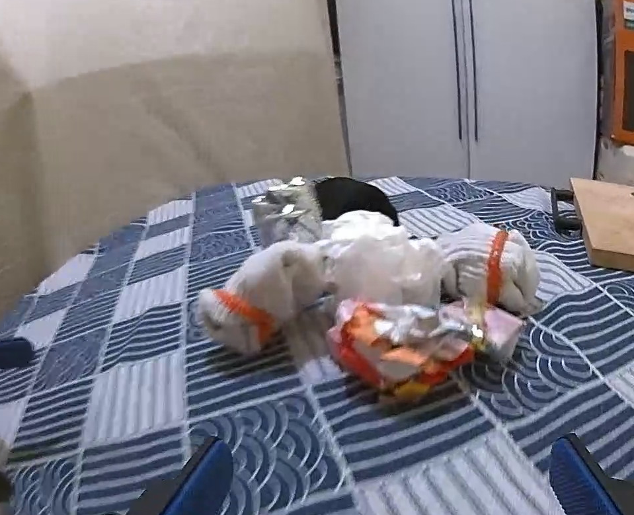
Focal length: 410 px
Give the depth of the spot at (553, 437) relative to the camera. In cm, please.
15.2 centimeters

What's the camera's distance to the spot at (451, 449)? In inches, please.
6.3 inches

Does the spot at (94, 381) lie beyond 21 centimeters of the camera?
Yes

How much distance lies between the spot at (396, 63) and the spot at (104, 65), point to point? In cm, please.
120.5 centimeters

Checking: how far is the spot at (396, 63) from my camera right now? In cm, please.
144.9 centimeters

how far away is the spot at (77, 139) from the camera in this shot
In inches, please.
19.8 inches

